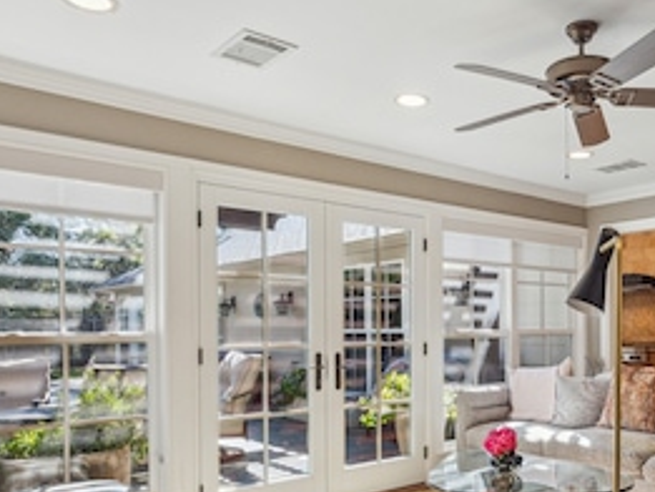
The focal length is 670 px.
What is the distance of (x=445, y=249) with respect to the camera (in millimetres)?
5121

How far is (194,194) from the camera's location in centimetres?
408

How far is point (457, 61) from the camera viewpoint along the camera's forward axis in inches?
126

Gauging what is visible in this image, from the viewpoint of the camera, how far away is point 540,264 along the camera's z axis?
18.8 ft

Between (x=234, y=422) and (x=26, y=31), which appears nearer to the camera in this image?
(x=26, y=31)

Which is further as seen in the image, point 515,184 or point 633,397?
point 515,184

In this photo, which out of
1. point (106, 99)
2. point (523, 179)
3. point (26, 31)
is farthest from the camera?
point (523, 179)

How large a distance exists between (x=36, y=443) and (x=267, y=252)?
5.18 feet

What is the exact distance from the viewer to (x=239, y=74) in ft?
11.8

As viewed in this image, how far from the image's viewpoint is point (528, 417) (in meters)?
4.79

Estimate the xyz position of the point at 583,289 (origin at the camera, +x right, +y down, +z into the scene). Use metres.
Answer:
(0.63, 0.11, 1.56)

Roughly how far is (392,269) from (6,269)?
7.55 ft

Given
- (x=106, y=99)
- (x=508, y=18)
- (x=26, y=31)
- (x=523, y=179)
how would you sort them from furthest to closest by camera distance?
1. (x=523, y=179)
2. (x=106, y=99)
3. (x=26, y=31)
4. (x=508, y=18)

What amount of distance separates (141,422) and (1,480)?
26.6 inches

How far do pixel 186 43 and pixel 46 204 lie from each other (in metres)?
1.10

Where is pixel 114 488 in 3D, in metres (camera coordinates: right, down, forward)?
(-0.96, 1.15, 3.31)

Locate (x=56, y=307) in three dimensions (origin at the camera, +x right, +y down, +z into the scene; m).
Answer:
(-1.30, 0.34, 3.75)

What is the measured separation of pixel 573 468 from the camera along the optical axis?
315 cm

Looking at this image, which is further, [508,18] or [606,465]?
[606,465]

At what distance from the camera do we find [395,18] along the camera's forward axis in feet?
9.44

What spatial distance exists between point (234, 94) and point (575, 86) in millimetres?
1920

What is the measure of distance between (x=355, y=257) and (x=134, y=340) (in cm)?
148

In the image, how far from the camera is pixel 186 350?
3.95m
